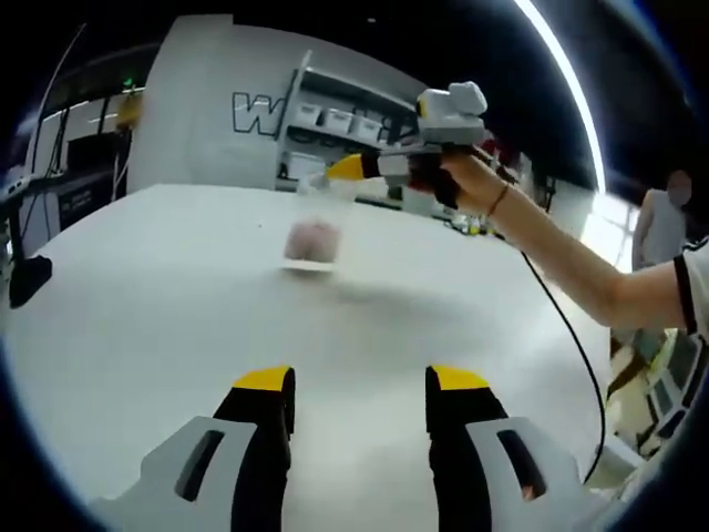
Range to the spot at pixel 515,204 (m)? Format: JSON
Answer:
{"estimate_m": 0.207}
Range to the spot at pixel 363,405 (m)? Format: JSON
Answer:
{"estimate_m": 0.141}
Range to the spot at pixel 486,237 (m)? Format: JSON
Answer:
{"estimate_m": 1.311}
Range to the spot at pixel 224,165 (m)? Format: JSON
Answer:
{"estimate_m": 1.011}
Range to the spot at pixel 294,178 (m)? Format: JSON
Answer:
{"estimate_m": 2.232}
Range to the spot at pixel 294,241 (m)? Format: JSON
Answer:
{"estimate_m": 0.280}
